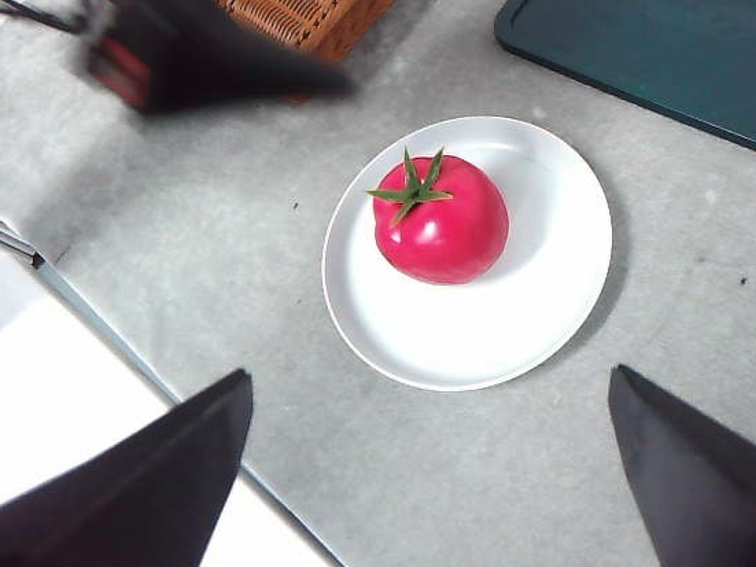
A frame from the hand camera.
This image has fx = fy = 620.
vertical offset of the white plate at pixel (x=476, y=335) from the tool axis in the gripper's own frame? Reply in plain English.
The TCP, moving up or down in the gripper's frame to center on the white plate at pixel (x=476, y=335), needs to go 11.8 centimetres down.

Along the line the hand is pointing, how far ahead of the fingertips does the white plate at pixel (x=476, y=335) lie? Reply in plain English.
Still 22.3 centimetres.

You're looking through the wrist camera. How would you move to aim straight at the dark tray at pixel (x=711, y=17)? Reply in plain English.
Go 18.6 centimetres to the right and 6.0 centimetres up.

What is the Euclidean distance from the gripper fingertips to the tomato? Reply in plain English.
That's about 22.4 centimetres.

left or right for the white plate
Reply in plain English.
The answer is right.

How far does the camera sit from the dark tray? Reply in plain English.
41.3 centimetres, roughly.

